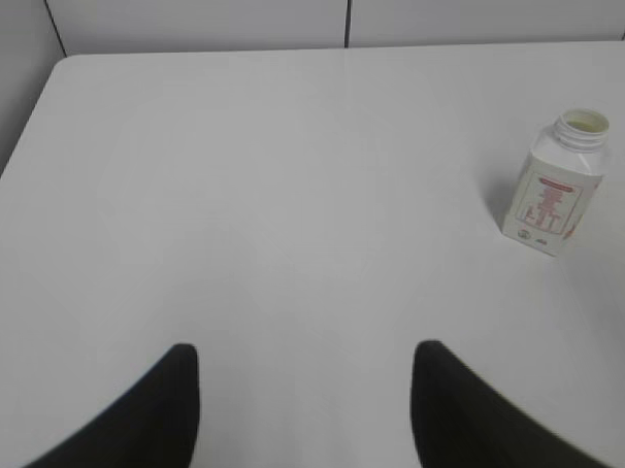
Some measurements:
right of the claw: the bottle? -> yep
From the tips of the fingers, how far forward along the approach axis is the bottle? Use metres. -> 0.274 metres
